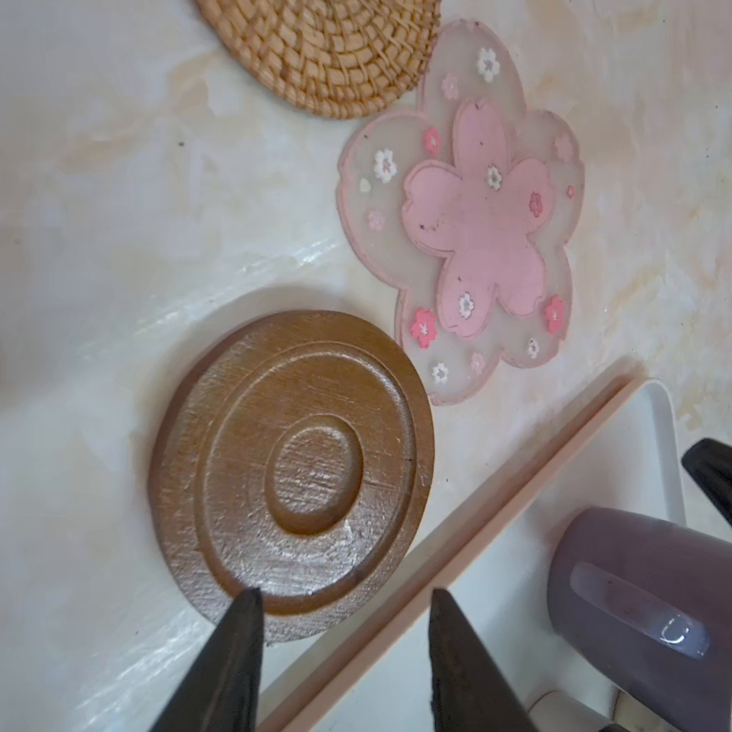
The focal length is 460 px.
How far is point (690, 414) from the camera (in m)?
0.352
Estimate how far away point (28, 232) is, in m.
0.122
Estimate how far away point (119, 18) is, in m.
0.129
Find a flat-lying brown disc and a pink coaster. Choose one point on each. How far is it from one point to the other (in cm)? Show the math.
Flat-lying brown disc: at (292, 456), depth ≈ 16.5 cm
Pink coaster: at (462, 174), depth ≈ 20.5 cm
Difference across the image ≈ 12.9 cm
Depth difference = 20.5 - 16.5 = 4.0 cm
Distance = sqrt(difference across the image^2 + depth difference^2) = sqrt(12.9^2 + 4.0^2) = 13.5 cm
